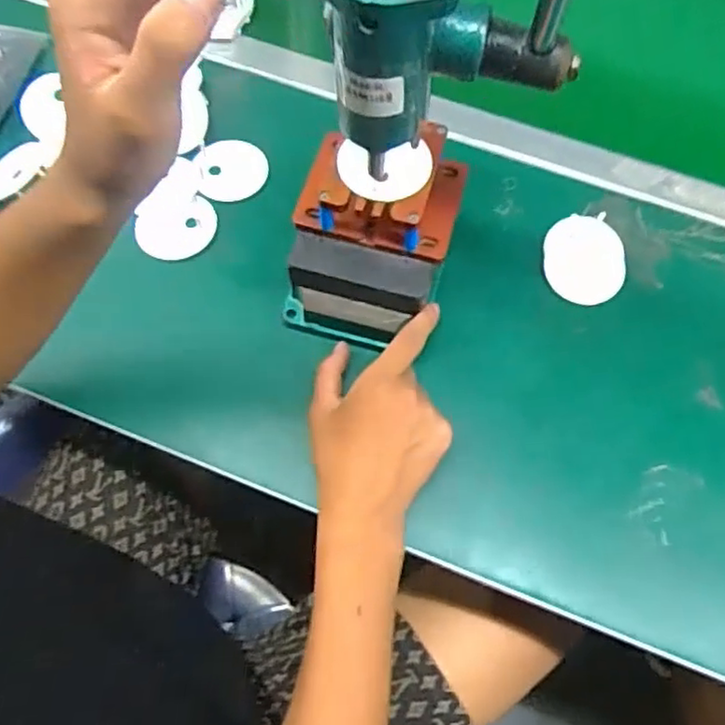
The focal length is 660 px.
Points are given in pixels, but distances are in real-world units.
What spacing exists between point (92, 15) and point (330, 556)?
0.315m

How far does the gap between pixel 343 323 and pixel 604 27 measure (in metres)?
0.422

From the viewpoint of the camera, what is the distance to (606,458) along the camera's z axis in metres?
0.478

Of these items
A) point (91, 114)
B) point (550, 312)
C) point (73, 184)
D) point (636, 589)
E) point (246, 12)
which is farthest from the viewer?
point (246, 12)

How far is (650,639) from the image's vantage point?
426 mm

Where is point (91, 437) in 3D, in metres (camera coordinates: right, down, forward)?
(-0.249, 0.068, 0.625)

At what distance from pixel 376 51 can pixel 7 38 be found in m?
0.459

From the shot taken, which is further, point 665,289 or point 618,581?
point 665,289

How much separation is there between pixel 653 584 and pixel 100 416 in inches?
15.73

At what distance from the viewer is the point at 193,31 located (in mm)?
227

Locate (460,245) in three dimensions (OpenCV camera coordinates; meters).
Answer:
(0.083, -0.100, 0.546)

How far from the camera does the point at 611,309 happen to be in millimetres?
516

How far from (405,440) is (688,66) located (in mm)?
529

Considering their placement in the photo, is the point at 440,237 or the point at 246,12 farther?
the point at 246,12

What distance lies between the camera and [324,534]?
1.393ft

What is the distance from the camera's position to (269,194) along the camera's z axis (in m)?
0.555

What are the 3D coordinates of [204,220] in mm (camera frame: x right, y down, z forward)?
(-130, -118, 542)

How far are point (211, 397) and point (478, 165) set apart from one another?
0.299 metres

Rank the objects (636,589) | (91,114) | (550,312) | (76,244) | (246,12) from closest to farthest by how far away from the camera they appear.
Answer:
1. (91,114)
2. (76,244)
3. (636,589)
4. (550,312)
5. (246,12)

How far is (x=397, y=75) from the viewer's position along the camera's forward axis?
1.015 ft

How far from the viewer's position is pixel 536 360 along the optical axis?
20.01 inches

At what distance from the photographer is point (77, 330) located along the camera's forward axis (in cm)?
50.9

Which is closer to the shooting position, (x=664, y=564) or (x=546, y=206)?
(x=664, y=564)
